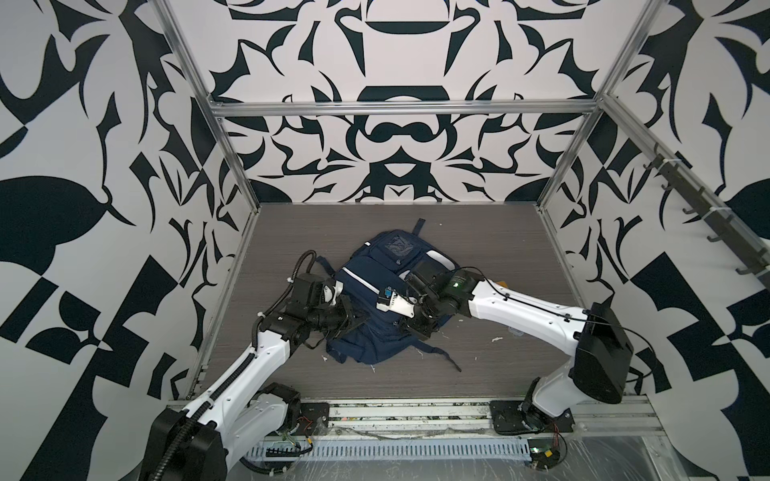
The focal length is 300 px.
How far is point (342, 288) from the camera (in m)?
0.800
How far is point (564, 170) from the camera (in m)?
1.129
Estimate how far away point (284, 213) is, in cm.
125.6
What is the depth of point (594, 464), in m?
0.696
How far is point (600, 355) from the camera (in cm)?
42.5
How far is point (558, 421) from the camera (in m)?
0.746
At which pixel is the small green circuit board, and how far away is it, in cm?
(544, 453), 71.6 cm
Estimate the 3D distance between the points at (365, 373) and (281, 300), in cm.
34.4
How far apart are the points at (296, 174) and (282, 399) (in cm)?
80.6
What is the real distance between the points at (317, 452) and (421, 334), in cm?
37.4
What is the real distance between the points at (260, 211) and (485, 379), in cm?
101.4
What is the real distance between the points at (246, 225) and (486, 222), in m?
0.977
